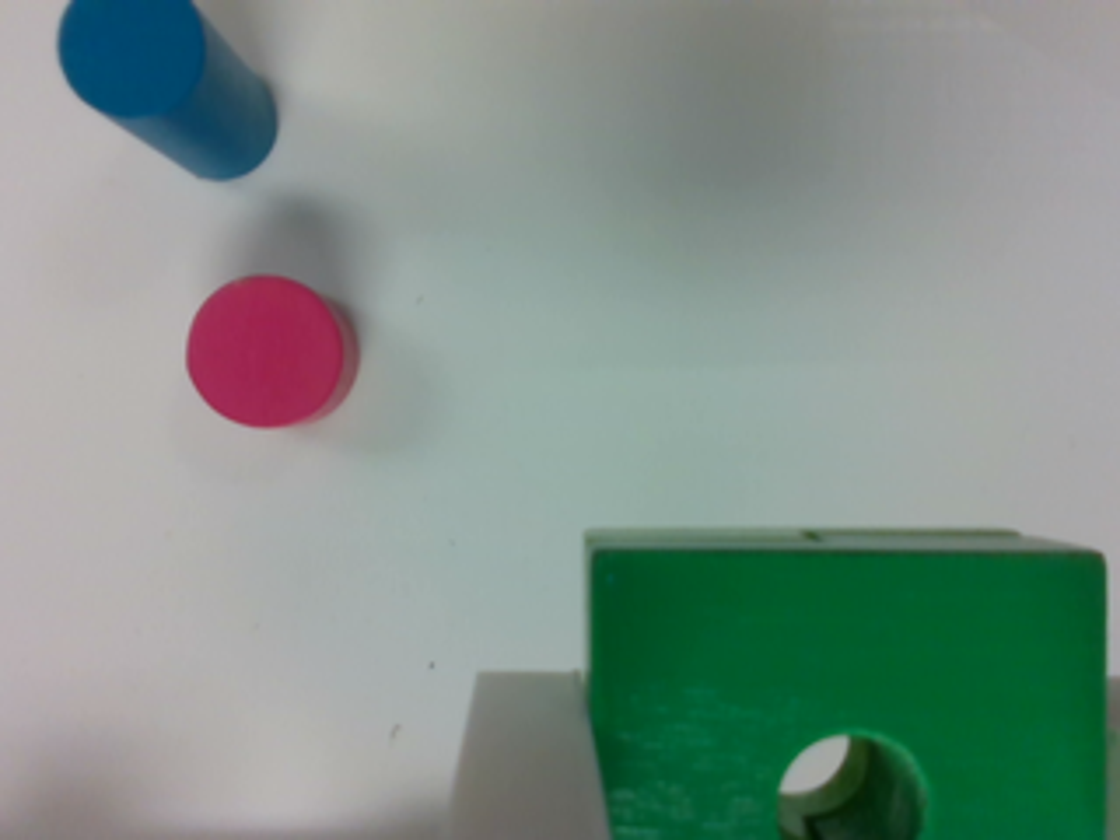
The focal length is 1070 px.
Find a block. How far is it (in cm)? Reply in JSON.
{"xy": [271, 344], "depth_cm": 24.3}
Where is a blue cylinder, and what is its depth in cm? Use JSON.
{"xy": [145, 61], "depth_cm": 20.8}
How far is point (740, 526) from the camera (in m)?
0.27
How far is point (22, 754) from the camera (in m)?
0.27
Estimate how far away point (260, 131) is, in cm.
25.4
